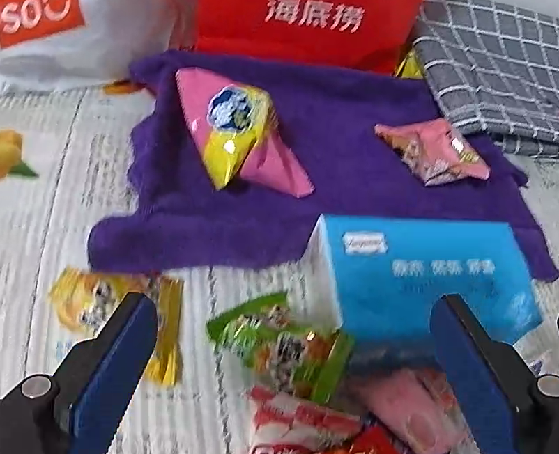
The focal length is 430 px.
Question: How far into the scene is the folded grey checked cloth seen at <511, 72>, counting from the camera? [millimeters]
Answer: Roughly 470 mm from the viewpoint.

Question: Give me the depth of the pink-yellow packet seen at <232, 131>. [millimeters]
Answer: Somewhere near 308 mm.

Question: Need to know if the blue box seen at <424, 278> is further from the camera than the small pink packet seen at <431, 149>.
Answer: no

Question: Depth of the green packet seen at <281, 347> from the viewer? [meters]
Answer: The depth is 0.224 m.

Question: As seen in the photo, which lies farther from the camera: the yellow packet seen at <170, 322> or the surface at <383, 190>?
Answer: That's the surface at <383, 190>.

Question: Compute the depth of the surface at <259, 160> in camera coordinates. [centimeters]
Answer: Approximately 31.7 cm.

